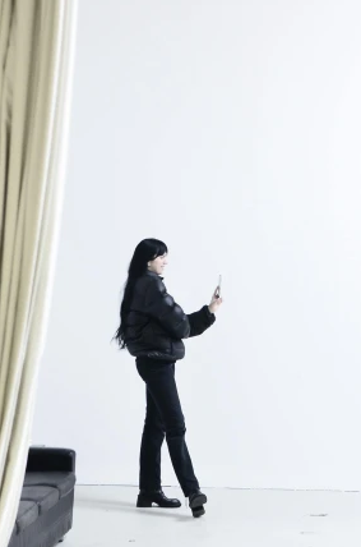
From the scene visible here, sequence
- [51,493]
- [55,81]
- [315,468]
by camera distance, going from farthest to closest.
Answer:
[315,468], [51,493], [55,81]

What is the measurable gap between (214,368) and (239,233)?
35.8 inches

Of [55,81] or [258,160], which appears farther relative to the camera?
[258,160]

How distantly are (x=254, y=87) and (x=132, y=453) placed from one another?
2.56 metres

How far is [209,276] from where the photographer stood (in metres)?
6.69

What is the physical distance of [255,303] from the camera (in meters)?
6.64

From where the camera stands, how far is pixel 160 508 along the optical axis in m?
5.91

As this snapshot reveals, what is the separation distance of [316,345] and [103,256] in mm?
1533

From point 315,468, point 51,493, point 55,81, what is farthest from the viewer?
point 315,468

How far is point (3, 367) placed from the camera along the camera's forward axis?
3.23 m

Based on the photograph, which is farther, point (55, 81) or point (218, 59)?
point (218, 59)

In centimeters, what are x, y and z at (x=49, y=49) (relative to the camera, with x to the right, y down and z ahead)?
(-43, -73, 326)

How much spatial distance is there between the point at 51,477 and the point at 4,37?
242 cm

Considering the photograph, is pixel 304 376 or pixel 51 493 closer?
pixel 51 493

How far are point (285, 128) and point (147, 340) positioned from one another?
187 centimetres

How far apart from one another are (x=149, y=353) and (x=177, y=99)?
1.92 metres

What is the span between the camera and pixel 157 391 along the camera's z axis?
18.8ft

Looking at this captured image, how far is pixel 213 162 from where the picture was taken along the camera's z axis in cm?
668

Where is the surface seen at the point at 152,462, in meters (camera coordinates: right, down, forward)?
(-0.16, 1.10, 5.87)

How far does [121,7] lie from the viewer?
6793mm

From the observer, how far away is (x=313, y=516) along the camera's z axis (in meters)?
5.76

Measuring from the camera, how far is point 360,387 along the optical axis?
6.56 metres

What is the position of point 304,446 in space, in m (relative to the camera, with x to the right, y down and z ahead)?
(0.81, 1.13, 6.58)
